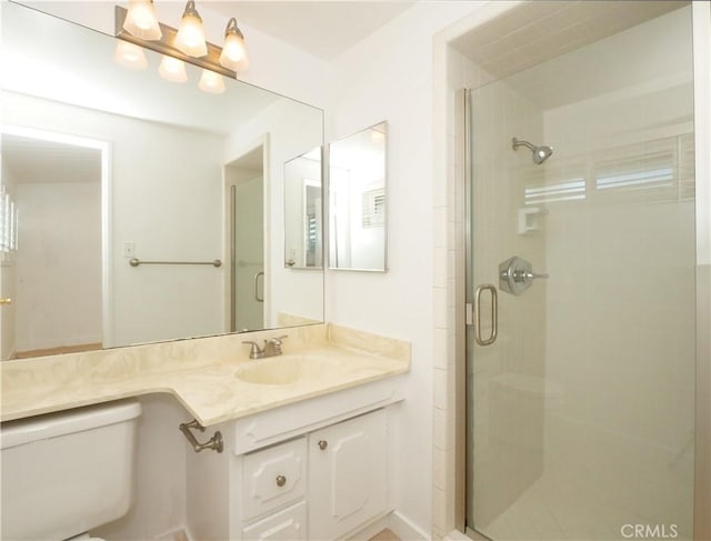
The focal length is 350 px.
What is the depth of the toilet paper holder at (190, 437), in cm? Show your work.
Opposite edges: (182, 434), (221, 434)
Physical size ≈ 13.4 cm
Apparent size = 221 - 182 = 39 px
Distance = focal length * physical size / apparent size = 350 * 13.4 / 39 = 120.3 cm
